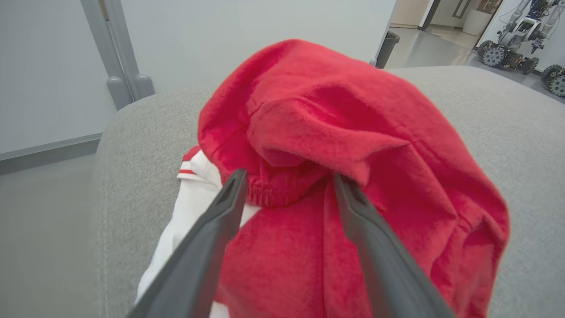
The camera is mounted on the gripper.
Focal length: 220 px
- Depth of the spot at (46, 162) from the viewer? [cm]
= 61
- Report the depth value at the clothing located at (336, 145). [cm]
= 9
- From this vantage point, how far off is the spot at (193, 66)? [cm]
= 64
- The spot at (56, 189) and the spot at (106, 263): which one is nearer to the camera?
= spot at (106, 263)
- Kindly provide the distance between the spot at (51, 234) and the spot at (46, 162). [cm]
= 27
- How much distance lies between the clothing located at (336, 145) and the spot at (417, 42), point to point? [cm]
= 351
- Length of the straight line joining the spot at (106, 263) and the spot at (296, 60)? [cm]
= 20
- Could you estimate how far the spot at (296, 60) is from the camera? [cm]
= 12
